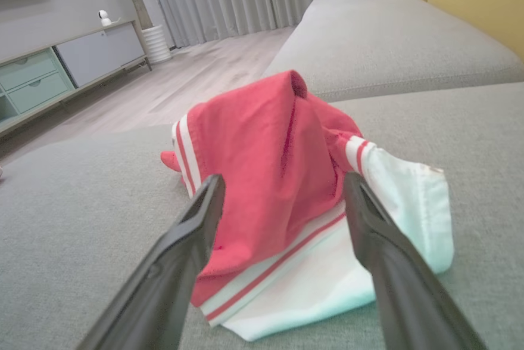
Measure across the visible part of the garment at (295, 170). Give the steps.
Actual size: about 14.3 cm
Edges: (264, 78), (342, 311)
Size in pixels = sqrt((342 - 264)^2 + (311 - 78)^2) = 246 px
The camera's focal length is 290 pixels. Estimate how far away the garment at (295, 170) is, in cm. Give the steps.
Distance = focal length * actual size / size in pixels = 290 * 14.3 / 246 = 16.9 cm
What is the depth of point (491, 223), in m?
0.186
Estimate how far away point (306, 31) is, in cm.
101.5
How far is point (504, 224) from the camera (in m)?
0.184
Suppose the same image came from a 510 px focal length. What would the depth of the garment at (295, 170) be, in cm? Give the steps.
Distance = focal length * actual size / size in pixels = 510 * 14.3 / 246 = 29.6 cm
